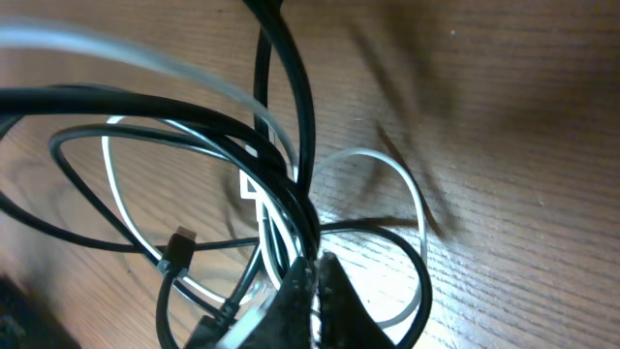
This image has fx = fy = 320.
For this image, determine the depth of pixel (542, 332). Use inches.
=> 5.3 in
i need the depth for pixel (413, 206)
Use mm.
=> 155 mm
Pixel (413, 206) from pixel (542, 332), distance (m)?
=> 0.075 m
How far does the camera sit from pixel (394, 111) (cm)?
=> 15.4 cm
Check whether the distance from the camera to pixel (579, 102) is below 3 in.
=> no
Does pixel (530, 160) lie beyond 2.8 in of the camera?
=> yes
